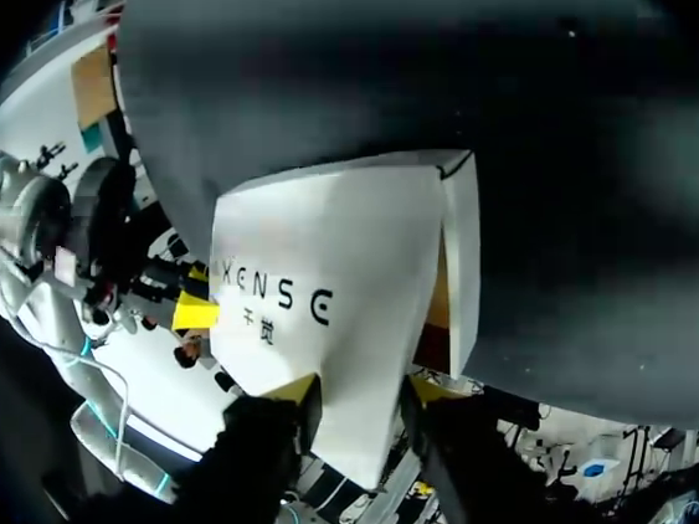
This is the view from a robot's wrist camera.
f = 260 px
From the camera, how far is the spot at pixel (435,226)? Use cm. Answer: It's 9.2 cm away.
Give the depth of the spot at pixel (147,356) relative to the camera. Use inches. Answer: Maybe 86.5 in.
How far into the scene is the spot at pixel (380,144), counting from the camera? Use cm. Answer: The spot at pixel (380,144) sits about 13.7 cm away.
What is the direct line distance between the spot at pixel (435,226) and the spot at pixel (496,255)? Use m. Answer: roughly 0.068 m
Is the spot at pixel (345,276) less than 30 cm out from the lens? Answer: yes
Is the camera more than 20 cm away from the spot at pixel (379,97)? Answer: no
